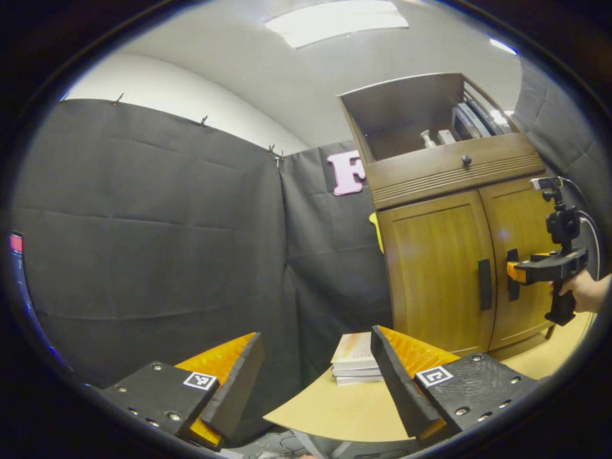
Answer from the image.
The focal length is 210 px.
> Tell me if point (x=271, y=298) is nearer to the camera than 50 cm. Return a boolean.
False
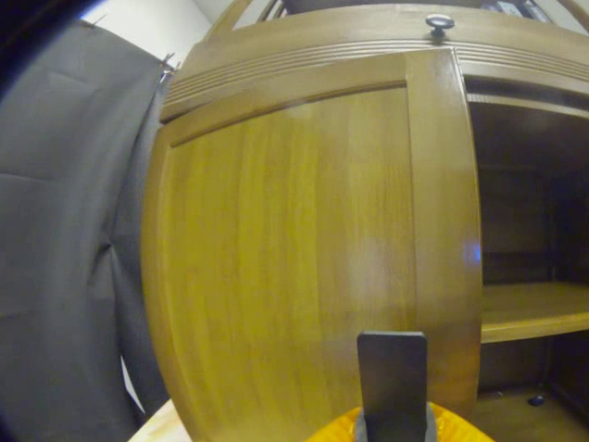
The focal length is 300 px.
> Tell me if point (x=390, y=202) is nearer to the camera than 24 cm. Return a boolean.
True
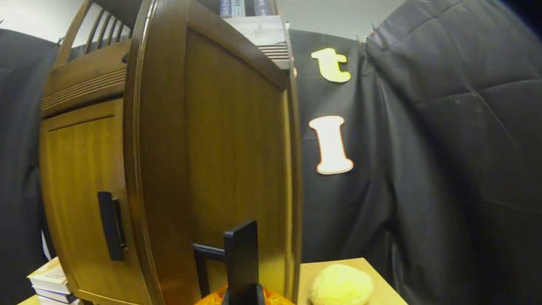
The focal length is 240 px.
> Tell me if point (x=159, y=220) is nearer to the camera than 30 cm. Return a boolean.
True
